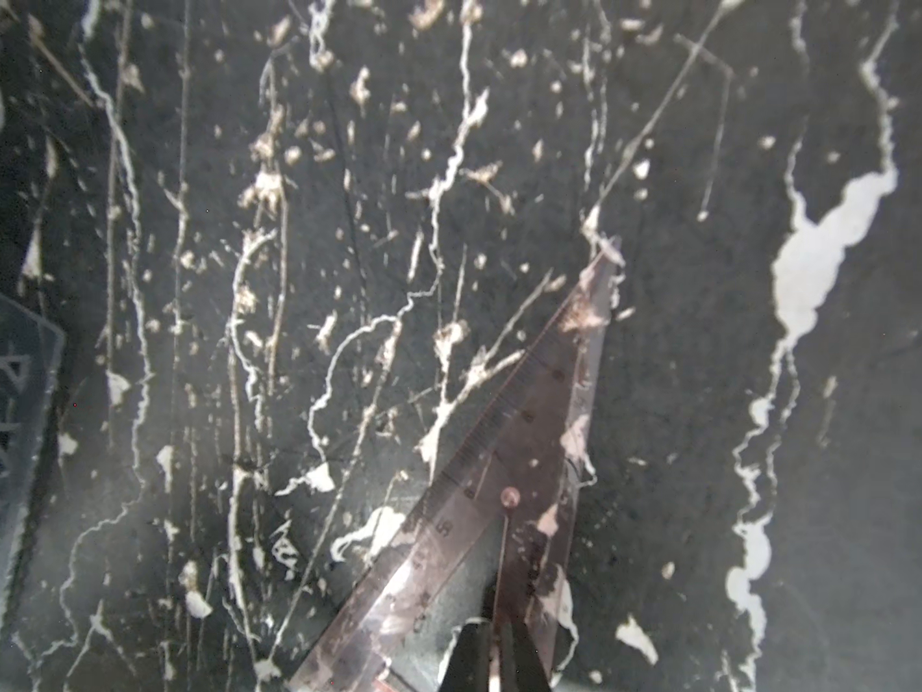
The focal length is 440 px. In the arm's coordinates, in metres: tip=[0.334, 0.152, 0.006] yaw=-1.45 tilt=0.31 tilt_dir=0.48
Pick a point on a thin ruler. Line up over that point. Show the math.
Thin ruler: pixel (510, 477)
Going straight down, the gripper lands at: (521, 648)
Gap right in the image ≈ -0.003 m
Gap up in the image ≈ 0.037 m
Image right, in the arm's axes = (cos(yaw), sin(yaw)) = (cos(-1.45), sin(-1.45)) = (0.121, -0.993)
Image up, in the arm's axes = (-sin(yaw), cos(yaw)) = (0.993, 0.121)
Move = gap right * image right + gap up * image up = -0.003 * (0.121, -0.993) + 0.037 * (0.993, 0.121) = (0.036, 0.007) m
Goal = tip + move = (0.334, 0.152) + (0.036, 0.007) = (0.370, 0.159) m
Length of the move = sqrt(0.036^2 + 0.007^2) = 0.037 m
Lined up before moving (within 0.02 m)? 0.037 >= 0.02, so no
